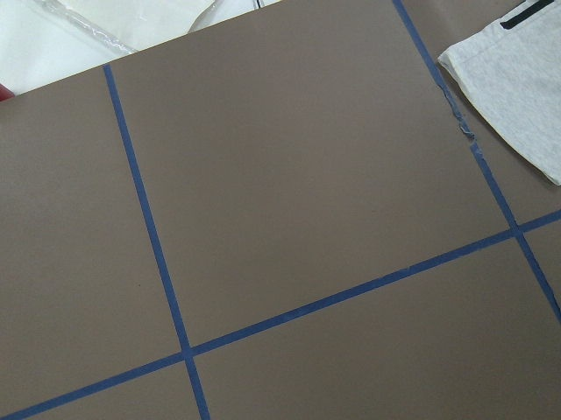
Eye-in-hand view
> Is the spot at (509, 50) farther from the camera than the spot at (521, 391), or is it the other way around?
the spot at (509, 50)
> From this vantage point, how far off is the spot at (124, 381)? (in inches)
18.1 in
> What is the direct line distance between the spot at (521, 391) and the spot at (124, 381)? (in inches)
17.0 in
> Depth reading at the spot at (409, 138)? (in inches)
19.8 in
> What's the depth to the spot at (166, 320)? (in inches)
18.6 in
